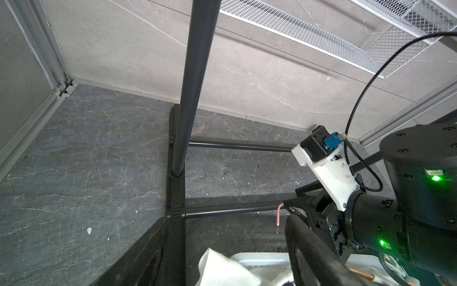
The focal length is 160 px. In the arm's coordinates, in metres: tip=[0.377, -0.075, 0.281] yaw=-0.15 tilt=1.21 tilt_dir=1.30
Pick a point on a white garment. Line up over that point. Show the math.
White garment: pixel (221, 271)
Where the gripper would land: (182, 264)
Gap right in the picture: about 0.041 m
Gap up in the picture: about -0.011 m
Picture right, in the arm's axes = (cos(yaw), sin(yaw)) = (cos(-0.15), sin(-0.15)) = (0.989, -0.149)
Picture up, in the arm's axes = (-sin(yaw), cos(yaw)) = (0.149, 0.989)
Move = gap right * picture right + gap up * picture up = 0.041 * (0.989, -0.149) + (-0.011) * (0.149, 0.989) = (0.039, -0.017) m
Target = tip + move = (0.377, -0.075) + (0.039, -0.017) = (0.416, -0.092) m
Distance to move = sqrt(0.039^2 + (-0.017)^2) = 0.043 m
Already lined up (within 0.02 m)? 0.043 >= 0.02, so no
